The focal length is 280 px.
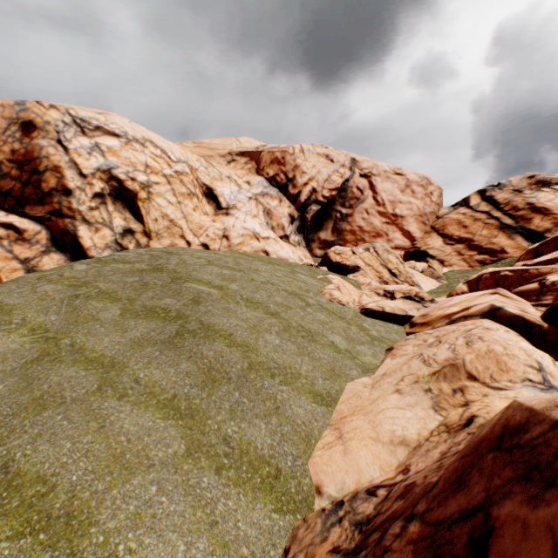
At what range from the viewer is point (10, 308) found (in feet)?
37.6

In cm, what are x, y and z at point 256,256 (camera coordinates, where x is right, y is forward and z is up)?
(-193, 2428, 193)

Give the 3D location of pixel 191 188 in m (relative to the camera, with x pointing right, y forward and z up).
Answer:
(-7.70, 24.52, 7.93)

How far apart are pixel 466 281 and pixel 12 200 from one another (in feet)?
97.6

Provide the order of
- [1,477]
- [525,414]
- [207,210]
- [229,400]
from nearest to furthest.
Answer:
[525,414] → [1,477] → [229,400] → [207,210]

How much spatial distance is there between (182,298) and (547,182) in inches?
1868

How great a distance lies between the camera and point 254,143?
4447 cm

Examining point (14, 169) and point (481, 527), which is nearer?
point (481, 527)

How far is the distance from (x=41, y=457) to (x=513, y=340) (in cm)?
1317

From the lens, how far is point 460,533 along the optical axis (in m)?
2.57

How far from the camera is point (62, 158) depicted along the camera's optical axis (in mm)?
17891

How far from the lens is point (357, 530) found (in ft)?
14.9

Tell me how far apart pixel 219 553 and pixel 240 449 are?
6.78 ft

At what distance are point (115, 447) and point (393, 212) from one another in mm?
39303

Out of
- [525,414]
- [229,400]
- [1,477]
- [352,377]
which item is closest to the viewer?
[525,414]

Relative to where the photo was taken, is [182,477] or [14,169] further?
[14,169]

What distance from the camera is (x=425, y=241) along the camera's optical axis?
3672 cm

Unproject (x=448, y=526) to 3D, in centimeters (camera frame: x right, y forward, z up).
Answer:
(168, 277, -245)

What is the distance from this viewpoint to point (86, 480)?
528 centimetres

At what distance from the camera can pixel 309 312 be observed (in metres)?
13.9

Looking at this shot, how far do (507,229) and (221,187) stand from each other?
32.8 m

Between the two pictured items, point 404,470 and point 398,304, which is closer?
point 404,470

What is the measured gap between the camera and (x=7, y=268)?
51.3 feet
